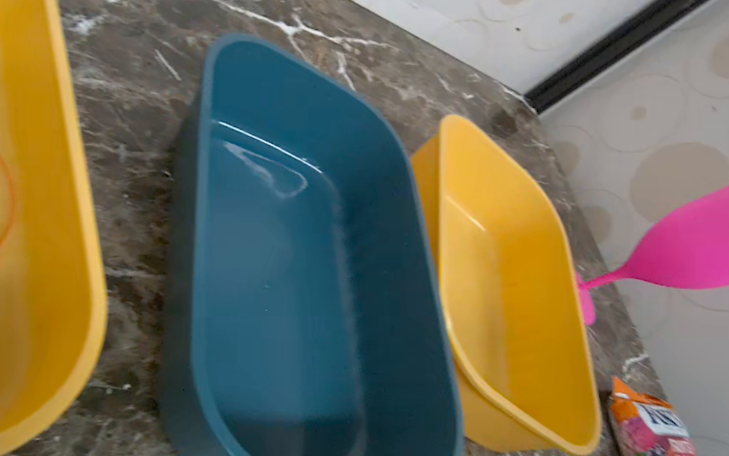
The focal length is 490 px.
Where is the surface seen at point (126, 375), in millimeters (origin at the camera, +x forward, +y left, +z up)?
(214, 115, -67)

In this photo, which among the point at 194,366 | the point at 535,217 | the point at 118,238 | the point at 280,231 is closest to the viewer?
the point at 194,366

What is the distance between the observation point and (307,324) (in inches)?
12.24

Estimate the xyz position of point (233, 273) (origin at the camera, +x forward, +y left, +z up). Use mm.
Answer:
(285, 79, -25)

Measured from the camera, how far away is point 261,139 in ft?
1.148

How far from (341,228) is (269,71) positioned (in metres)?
0.118

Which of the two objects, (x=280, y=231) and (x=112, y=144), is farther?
(x=280, y=231)

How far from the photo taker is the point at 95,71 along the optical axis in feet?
0.918

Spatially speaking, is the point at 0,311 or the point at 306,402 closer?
the point at 0,311

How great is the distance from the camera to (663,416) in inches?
22.38

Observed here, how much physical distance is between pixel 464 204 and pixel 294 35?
8.70 inches

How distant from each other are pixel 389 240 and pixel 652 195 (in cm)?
57.8

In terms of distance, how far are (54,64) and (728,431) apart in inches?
31.79

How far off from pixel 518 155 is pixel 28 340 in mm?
635

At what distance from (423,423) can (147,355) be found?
0.505 feet

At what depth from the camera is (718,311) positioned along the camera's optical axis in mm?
733

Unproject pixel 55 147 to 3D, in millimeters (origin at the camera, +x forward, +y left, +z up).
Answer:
(182, 129, 32)

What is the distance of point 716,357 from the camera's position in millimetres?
725

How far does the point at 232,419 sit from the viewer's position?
0.243m

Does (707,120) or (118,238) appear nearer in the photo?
(118,238)

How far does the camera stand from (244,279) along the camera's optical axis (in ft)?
0.951

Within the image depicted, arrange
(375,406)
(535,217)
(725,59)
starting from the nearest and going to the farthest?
(375,406) < (535,217) < (725,59)

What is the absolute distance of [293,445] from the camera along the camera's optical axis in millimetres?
265
